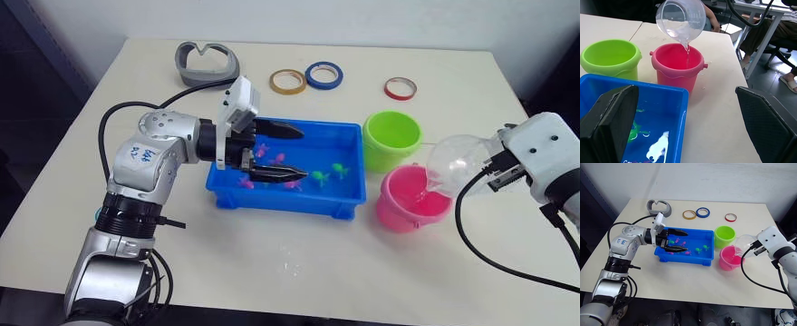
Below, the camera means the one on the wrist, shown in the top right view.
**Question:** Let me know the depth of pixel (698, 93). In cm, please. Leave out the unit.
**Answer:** 38.4

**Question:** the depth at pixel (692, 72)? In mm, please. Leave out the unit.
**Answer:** 297

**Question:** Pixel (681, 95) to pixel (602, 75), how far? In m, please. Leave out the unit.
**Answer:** 0.149

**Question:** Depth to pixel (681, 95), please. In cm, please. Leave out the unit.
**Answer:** 25.4

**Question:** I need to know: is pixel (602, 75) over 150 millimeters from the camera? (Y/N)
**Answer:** Y.

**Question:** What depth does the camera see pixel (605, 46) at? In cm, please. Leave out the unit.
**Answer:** 32.3

